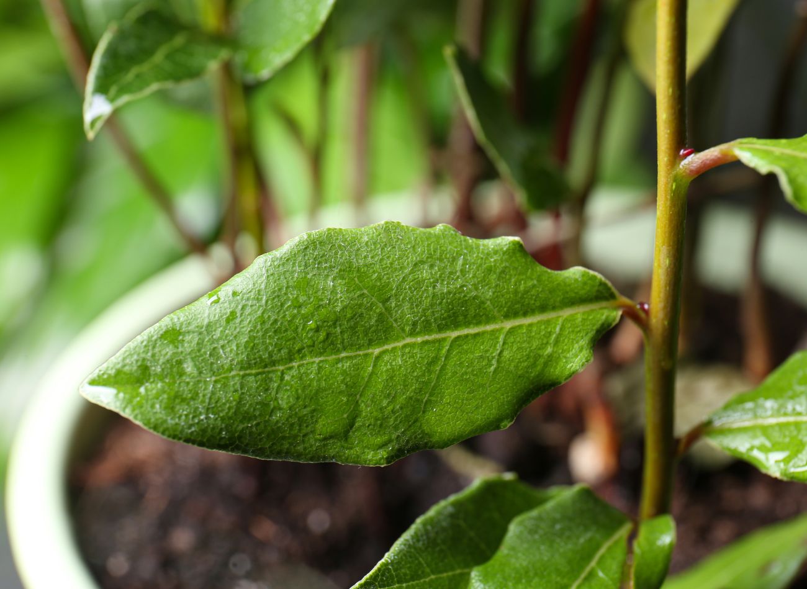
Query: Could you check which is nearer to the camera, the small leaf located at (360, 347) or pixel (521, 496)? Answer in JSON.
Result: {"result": "small leaf located at (360, 347)"}
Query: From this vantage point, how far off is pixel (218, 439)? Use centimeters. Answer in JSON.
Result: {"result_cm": 15.1}
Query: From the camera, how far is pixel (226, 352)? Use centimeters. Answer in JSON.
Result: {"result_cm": 15.2}
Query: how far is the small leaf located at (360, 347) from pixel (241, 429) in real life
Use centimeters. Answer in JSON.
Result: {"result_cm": 1.8}
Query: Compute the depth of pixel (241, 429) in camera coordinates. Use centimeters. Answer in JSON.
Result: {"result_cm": 15.1}
